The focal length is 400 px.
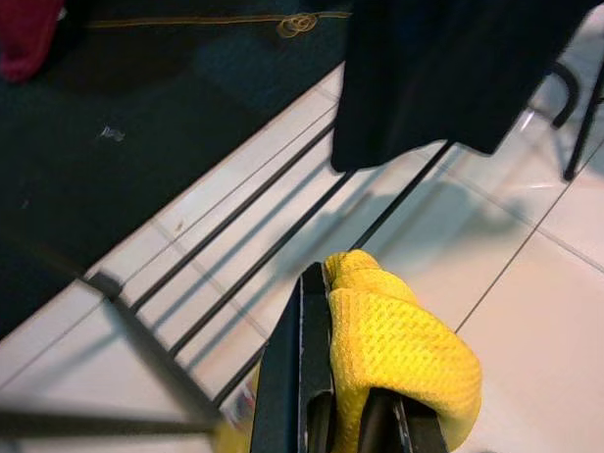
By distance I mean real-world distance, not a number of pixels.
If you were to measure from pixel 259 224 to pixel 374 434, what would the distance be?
2.711ft

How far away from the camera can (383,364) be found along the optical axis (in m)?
0.062

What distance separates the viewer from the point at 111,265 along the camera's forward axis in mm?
849

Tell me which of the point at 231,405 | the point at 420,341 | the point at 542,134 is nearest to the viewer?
the point at 420,341

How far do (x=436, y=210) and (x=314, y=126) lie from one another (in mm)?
360

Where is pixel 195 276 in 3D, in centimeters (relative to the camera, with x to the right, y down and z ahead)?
(-22.3, 10.6, 83.0)

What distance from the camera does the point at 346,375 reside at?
0.207 feet

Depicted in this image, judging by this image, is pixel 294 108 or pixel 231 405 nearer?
pixel 231 405

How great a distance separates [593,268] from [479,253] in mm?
228

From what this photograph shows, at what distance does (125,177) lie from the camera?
0.938 m

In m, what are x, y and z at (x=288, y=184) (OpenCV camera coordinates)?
(-0.032, -0.096, 0.927)

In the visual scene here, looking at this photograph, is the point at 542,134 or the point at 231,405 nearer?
the point at 231,405

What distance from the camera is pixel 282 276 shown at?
840 millimetres

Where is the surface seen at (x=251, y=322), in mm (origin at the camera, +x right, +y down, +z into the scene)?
(-101, 191, 793)

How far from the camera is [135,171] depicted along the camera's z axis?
3.101ft

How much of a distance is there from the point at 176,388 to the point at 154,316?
150mm

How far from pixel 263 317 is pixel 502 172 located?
2.101 ft

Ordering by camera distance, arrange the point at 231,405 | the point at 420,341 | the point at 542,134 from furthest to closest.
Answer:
the point at 542,134, the point at 231,405, the point at 420,341

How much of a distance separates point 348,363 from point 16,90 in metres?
1.351

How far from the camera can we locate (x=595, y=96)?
75.5 cm

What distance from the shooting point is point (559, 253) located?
2.714 feet

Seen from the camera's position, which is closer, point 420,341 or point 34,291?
point 420,341

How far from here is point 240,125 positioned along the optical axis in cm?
98.9
